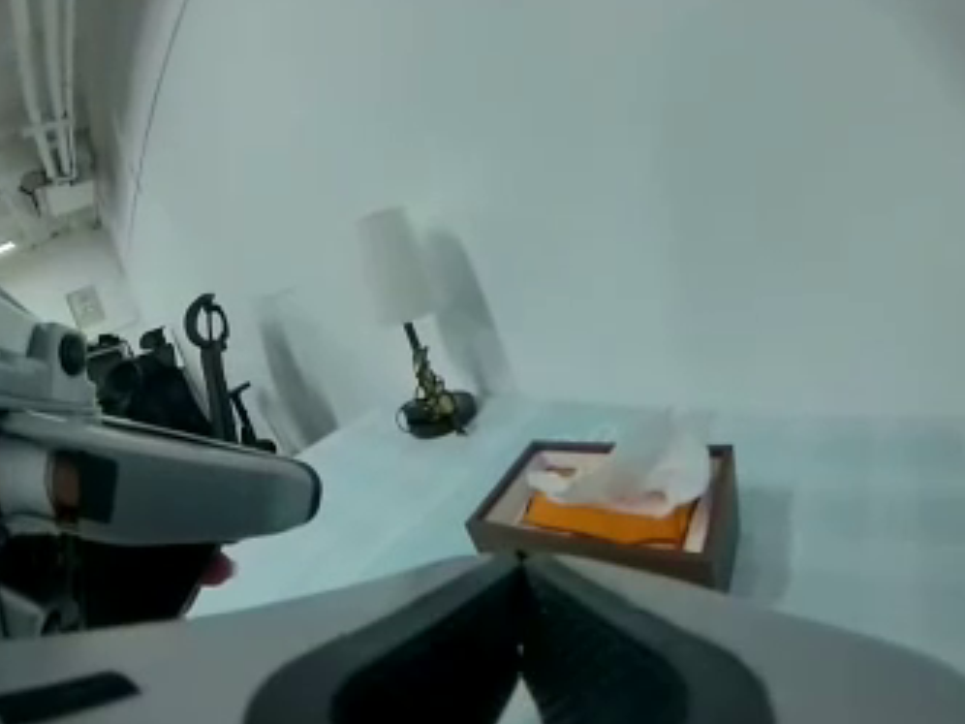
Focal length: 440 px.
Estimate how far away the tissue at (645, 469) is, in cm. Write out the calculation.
Actual size: about 12.7 cm
Endpoints: (556, 502), (707, 448)
Size in the image = sqrt((707 - 556)^2 + (502 - 448)^2) = 160 px
Distance = focal length * actual size / size in the image = 440 * 12.7 / 160 = 34.9 cm
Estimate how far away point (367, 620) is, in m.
0.072
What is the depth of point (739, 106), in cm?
41.0
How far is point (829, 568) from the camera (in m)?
0.292
